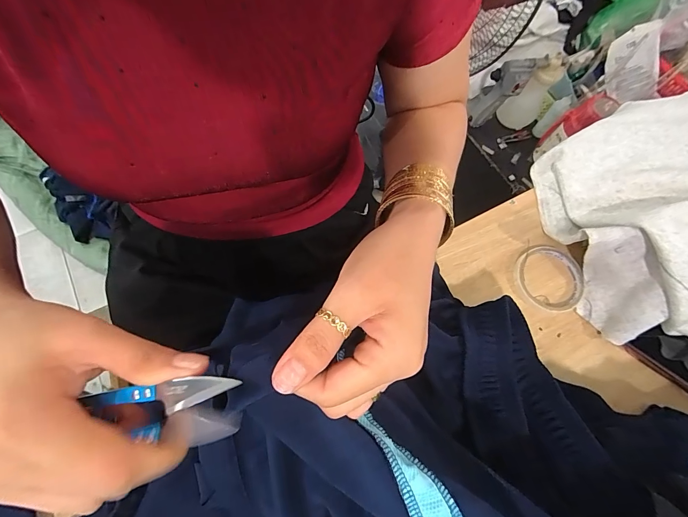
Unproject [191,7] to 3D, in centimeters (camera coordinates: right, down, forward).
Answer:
(-7.8, -12.8, 16.8)

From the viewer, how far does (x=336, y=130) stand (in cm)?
23.9

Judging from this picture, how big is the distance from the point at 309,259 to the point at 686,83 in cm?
112.2

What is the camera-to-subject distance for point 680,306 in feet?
1.18

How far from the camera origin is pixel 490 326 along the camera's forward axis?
317mm

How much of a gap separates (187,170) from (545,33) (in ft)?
4.80

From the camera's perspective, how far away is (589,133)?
485mm

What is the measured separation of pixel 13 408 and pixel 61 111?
15.6 cm

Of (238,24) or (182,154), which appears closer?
(238,24)

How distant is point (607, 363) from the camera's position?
0.41 m

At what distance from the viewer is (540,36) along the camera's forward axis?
3.875 feet

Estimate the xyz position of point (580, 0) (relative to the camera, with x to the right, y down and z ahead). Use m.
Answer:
(0.822, -0.896, 1.145)

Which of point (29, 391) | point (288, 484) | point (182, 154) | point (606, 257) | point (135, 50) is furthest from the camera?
point (606, 257)

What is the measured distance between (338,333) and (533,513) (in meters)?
0.18

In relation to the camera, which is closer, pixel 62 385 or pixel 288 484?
pixel 62 385

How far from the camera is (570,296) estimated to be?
1.418ft

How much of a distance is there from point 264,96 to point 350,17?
65mm

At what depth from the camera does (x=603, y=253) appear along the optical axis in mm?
397

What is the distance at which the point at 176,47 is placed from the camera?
175 millimetres

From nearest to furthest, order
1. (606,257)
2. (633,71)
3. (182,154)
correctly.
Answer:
(182,154), (606,257), (633,71)

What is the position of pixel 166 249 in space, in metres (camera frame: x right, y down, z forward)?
(-0.215, -0.011, 0.401)

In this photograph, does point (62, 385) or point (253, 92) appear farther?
point (253, 92)

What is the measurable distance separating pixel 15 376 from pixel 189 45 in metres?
0.17
